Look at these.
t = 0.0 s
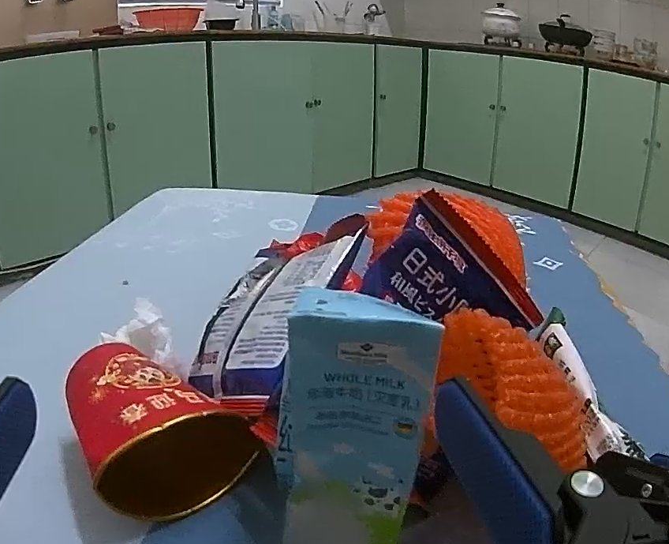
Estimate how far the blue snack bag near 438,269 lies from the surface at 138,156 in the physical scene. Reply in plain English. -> Best guess: 157.9 cm.
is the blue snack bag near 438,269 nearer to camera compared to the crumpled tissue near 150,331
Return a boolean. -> True
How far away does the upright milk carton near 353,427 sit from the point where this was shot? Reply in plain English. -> The upright milk carton near 353,427 sits about 16.3 cm away.
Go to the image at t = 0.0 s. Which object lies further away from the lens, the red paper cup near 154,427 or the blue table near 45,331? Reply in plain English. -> The blue table lies farther out.
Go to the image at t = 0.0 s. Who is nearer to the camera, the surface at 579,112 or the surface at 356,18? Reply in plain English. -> The surface at 579,112 sits closer.
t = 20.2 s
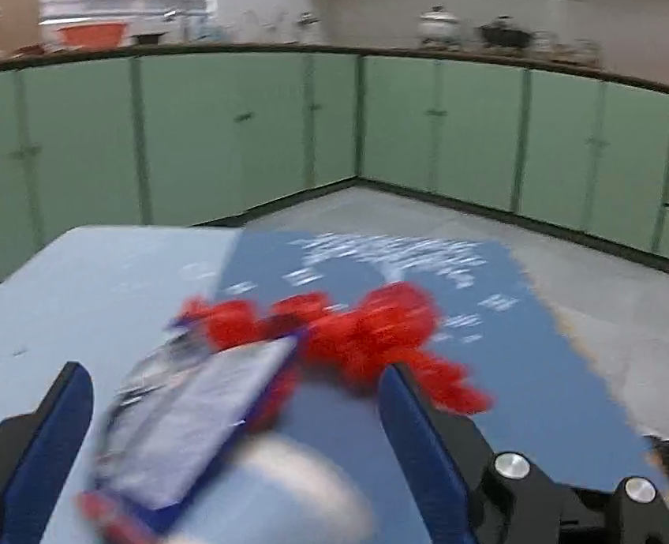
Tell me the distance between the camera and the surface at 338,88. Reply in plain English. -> 243.0 cm.
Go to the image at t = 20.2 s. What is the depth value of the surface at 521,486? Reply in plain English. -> Close to 7.5 cm.
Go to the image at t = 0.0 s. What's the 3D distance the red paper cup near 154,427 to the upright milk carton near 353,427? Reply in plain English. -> It's about 7.7 cm.
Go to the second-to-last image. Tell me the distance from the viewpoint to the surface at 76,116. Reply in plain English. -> Roughly 135.3 cm.
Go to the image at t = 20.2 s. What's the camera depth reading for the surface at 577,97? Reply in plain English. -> About 188.2 cm from the camera.
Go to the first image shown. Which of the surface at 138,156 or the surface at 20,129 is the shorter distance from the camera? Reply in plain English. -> The surface at 20,129 is closer.
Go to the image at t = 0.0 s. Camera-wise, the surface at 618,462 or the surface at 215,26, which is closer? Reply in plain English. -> The surface at 618,462 is nearer the lens.
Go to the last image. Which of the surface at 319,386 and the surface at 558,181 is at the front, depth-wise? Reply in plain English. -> The surface at 319,386 is nearer.
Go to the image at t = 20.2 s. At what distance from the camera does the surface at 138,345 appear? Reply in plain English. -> Roughly 34.9 cm.
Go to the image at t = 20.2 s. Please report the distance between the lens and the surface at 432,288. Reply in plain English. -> Approximately 46.4 cm.
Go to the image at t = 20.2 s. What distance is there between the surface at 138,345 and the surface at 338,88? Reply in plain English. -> It comes to 232.2 cm.
